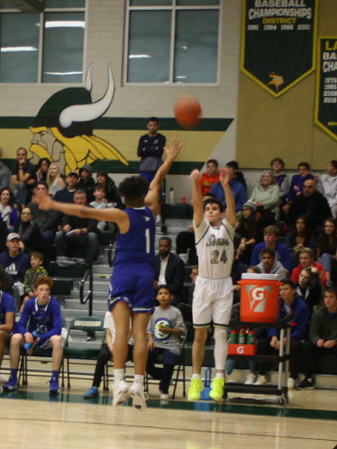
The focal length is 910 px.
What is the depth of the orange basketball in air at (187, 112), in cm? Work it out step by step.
Opposite edges: (187, 95), (187, 129)
True span ~ 33.6 cm
Span in the image = 129 - 95 = 34 px
Depth = focal length * true span / span in the image = 910 * 33.6 / 34 = 899.3 cm
